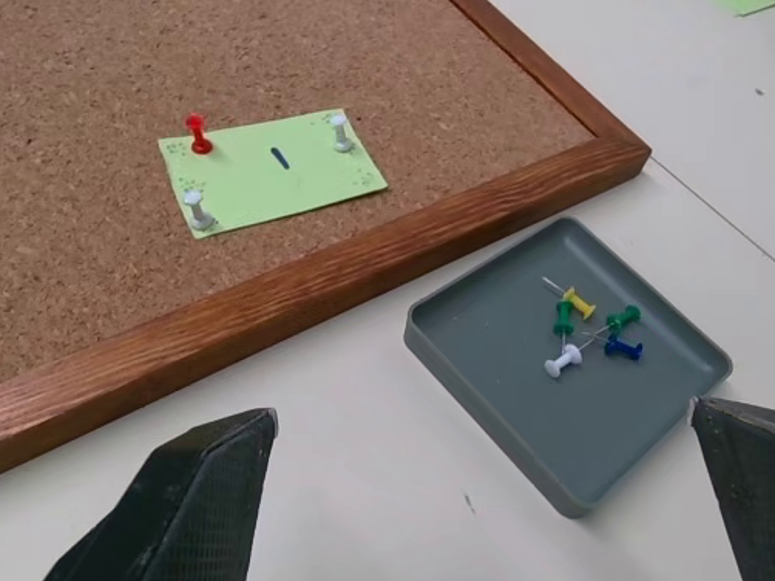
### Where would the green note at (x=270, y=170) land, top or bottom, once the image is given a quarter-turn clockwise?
top

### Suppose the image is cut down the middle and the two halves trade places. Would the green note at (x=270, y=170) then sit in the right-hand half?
yes

